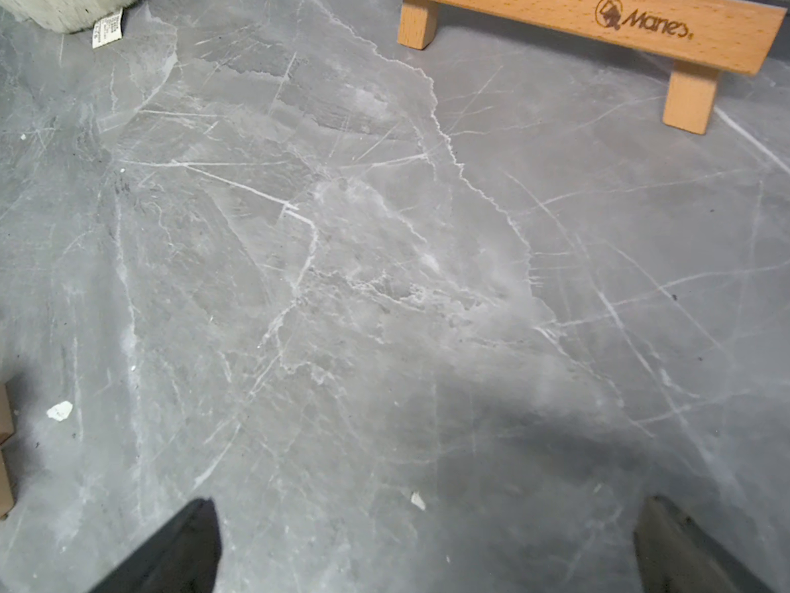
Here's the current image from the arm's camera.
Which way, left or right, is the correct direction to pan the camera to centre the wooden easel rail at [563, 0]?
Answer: right
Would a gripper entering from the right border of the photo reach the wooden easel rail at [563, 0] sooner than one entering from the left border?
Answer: yes
